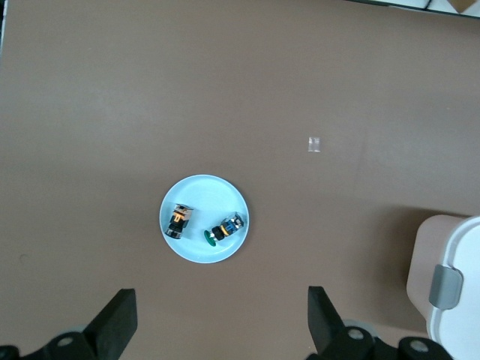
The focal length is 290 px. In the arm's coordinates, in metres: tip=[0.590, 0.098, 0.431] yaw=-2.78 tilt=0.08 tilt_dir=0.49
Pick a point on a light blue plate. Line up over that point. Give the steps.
Light blue plate: pixel (214, 199)
Going straight down, the gripper lands at: (253, 192)
Error right in the picture: about -0.082 m
Error up in the picture: about -0.012 m
Picture right, in the arm's axes = (cos(yaw), sin(yaw)) = (cos(-2.78), sin(-2.78)) = (-0.935, -0.354)
Picture up, in the arm's axes = (-sin(yaw), cos(yaw)) = (0.354, -0.935)
Move = error right * picture right + error up * picture up = -0.082 * (-0.935, -0.354) + (-0.012) * (0.354, -0.935) = (0.072, 0.040) m
Goal = tip + move = (0.590, 0.098) + (0.072, 0.040) = (0.662, 0.138) m
Distance to move = sqrt(0.072^2 + 0.040^2) = 0.082 m
Already lined up (within 0.02 m)? 0.082 >= 0.02, so no
